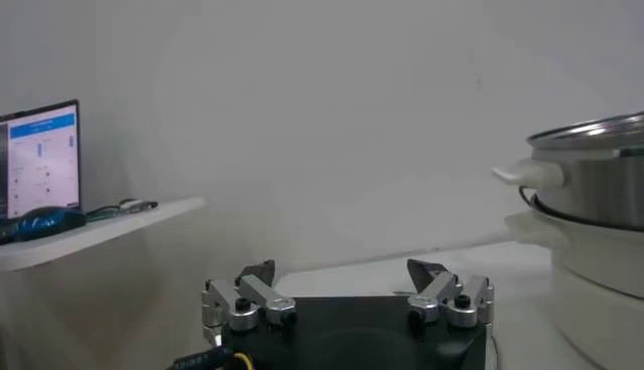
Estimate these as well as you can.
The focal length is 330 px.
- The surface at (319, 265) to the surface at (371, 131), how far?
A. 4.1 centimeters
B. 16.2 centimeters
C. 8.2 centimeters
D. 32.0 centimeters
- D
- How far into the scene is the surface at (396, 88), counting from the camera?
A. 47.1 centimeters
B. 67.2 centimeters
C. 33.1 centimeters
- B
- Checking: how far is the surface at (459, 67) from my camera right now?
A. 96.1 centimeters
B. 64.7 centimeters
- B
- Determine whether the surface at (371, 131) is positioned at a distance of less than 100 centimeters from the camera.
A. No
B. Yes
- B
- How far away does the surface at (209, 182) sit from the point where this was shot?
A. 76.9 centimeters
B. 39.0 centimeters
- A
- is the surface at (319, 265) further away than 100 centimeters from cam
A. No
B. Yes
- A
